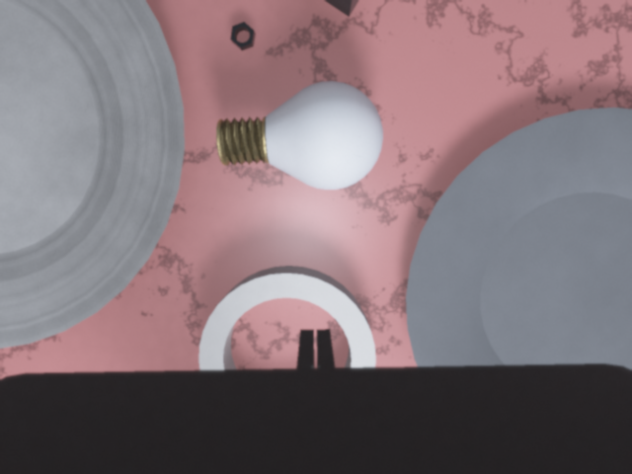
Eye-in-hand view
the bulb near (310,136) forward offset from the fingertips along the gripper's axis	83mm
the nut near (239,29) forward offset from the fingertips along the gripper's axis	131mm
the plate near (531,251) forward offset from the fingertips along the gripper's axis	135mm
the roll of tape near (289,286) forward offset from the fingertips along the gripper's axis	118mm
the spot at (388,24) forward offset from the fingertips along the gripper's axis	134mm
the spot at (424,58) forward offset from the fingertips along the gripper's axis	135mm
